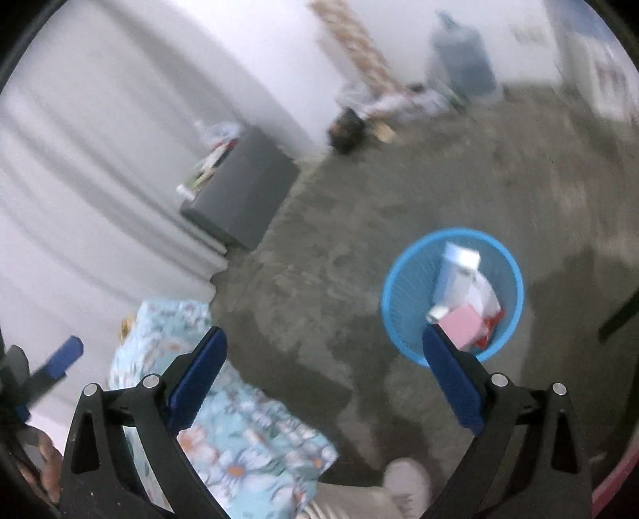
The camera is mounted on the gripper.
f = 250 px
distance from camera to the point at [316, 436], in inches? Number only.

9.9

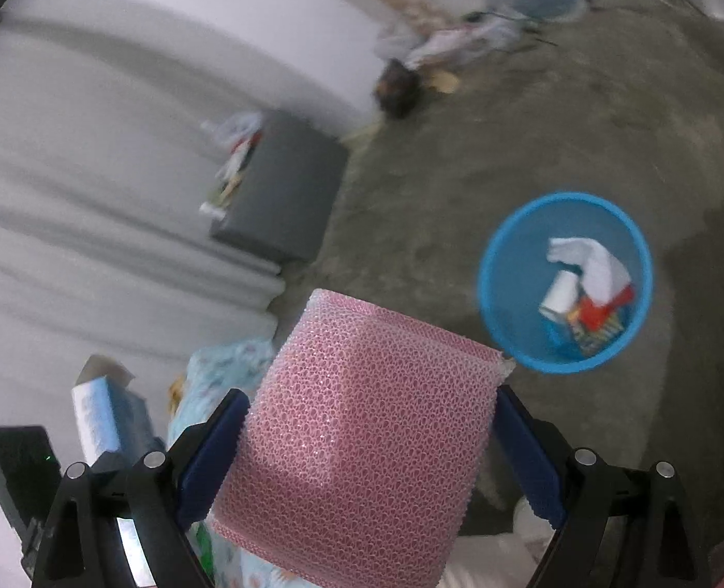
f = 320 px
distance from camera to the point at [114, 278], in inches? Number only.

38.0

